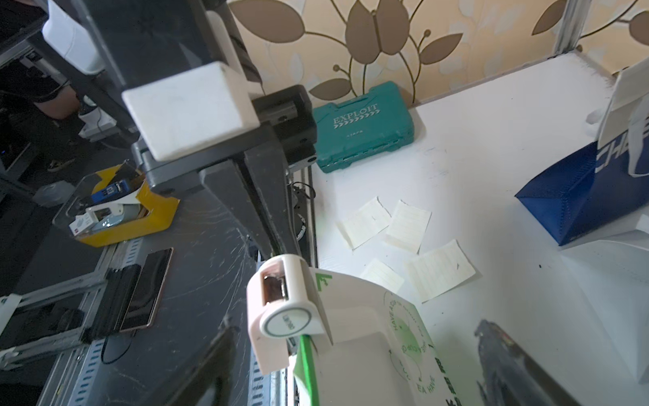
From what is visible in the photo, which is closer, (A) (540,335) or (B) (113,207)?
(A) (540,335)

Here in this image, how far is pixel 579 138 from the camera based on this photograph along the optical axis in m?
0.48

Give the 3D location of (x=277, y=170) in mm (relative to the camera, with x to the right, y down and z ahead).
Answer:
(-29, -20, 176)

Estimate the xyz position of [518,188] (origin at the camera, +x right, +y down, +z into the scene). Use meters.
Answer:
(0.366, -0.025, 0.474)

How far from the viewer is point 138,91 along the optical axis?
98mm

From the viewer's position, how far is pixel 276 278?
0.14 meters

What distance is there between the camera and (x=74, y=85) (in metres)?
0.38

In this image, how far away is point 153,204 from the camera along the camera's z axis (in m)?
0.73

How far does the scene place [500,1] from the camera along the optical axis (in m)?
0.56

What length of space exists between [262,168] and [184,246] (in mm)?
630

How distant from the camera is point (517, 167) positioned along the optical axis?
1.625 ft

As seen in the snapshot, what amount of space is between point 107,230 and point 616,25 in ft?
4.17

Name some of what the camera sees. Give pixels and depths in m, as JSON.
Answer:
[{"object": "pink-and-white stapler", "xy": [285, 316], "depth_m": 0.135}]

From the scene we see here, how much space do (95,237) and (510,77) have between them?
1.14 meters

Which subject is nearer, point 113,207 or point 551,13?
point 551,13

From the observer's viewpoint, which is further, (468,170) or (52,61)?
(468,170)

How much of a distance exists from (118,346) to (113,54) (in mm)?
714

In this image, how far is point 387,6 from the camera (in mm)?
555
